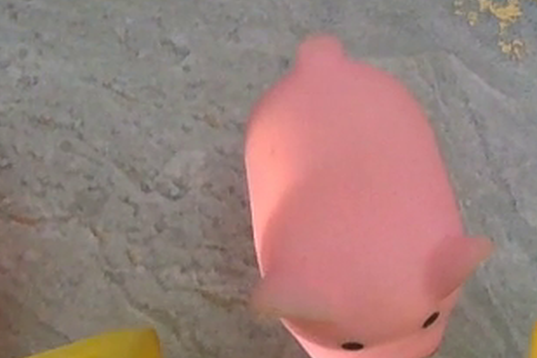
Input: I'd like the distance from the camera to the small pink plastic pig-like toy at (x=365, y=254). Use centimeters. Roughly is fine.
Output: 9 cm.
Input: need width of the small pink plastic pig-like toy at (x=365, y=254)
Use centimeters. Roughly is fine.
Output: 4 cm.
